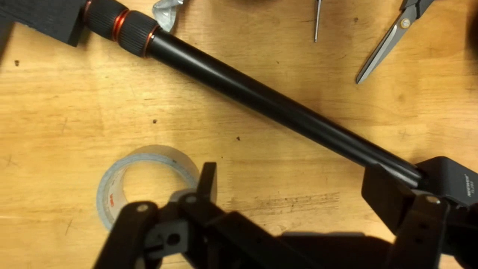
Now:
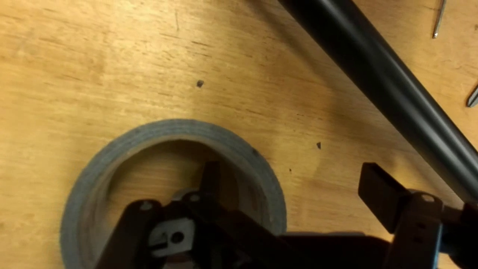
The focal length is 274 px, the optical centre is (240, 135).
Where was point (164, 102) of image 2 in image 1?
[138, 136]
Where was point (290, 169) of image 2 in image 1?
[222, 157]
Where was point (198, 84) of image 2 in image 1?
[154, 122]
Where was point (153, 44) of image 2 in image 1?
[124, 107]
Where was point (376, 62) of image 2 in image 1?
[241, 92]
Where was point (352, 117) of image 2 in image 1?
[258, 115]
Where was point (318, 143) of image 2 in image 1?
[237, 137]
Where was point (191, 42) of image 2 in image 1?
[143, 99]
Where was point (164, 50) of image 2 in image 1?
[130, 109]
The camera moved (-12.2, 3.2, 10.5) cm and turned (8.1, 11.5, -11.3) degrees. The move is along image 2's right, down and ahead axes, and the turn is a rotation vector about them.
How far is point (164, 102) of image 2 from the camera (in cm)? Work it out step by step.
Same point in image 1: (138, 136)
Lens distortion: small
With the camera's turn undone = (138, 136) rotated by (-8.1, -11.5, 11.3) degrees = (67, 149)
Parallax in x = 67 - 164 = -97 px
Pixels from centre = 67 - 240 = -173 px
Depth = (focal length * move right - pixels from centre * move ahead) / parallax = (274 * (-12.2) - (-173) * 10.5) / (-97) = (-3342.8 - (-1816.5)) / (-97) = -1526.3 / (-97) = 15.7 cm
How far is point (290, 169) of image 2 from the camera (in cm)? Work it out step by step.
Same point in image 1: (222, 157)
Lens distortion: small
With the camera's turn undone = (222, 157) rotated by (-8.1, -11.5, 11.3) degrees = (156, 188)
Parallax in x = 156 - 290 = -134 px
Pixels from centre = 156 - 240 = -84 px
Depth = (focal length * move right - pixels from centre * move ahead) / parallax = (274 * (-12.2) - (-84) * 10.5) / (-134) = (-3342.8 - (-882)) / (-134) = -2460.8 / (-134) = 18.4 cm
